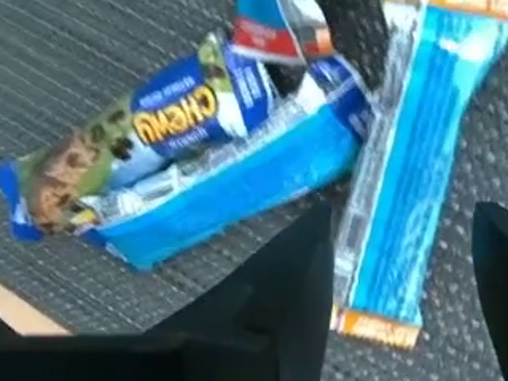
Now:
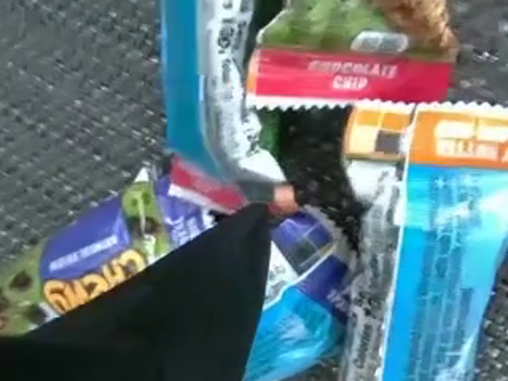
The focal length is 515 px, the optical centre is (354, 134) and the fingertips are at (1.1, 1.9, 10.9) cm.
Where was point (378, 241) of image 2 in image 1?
[399, 52]
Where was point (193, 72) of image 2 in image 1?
out of view
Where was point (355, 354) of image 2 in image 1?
[371, 144]
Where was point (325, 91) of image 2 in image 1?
out of view
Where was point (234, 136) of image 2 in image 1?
out of view
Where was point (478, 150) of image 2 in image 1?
[473, 1]
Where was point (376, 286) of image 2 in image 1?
[392, 91]
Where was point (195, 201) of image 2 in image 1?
[251, 55]
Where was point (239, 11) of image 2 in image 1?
out of view
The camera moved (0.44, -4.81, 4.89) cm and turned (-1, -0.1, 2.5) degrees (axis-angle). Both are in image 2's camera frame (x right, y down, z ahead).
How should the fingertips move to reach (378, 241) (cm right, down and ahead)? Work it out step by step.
In image 1: (399, 52)
Lens distortion: small
With the camera's turn undone = (399, 52) rotated by (1, 0.1, -2.5) degrees = (396, 41)
Shift in y = 41 - 241 = -200 px
Pixels from centre = 41 - 134 = -93 px
Depth = (focal length × move down - pixels from centre × move ahead) / shift = (515 × (-4.81) - (-93) × 4.89) / (-200) = (-2477.15 - (-454.77)) / (-200) = -2022.38 / (-200) = 10.1 cm
Right of the camera = (x - centre x) × depth / focal length = (378 - 354) × 10.1 / 515 = 0.5 cm
Down from the camera = (y - centre y) × depth / focal length = (241 - 134) × 10.1 / 515 = 2.1 cm
Offset = (right, down, depth) - fingertips = (0.5, 2.1, 10.1) - (1.1, 1.9, 10.9) = (-0.6, 0.2, -0.8) cm
Would closing now pinch that exact spot? yes
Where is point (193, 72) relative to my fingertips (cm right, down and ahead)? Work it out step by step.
In image 1: out of view, so can't triangulate
Depth by eye ≈ 10.5 cm
Right of the camera = (x - centre x) × depth / focal length = (193 - 354) × 10.5 / 515 = -3.3 cm
Down from the camera = (y - centre y) × depth / focal length = (72 - 134) × 10.5 / 515 = -1.3 cm
Offset = (right, down, depth) - fingertips = (-3.3, -1.3, 10.5) - (1.1, 1.9, 10.9) = (-4.4, -3.2, -0.4) cm
Would closing now pinch that exact spot? no
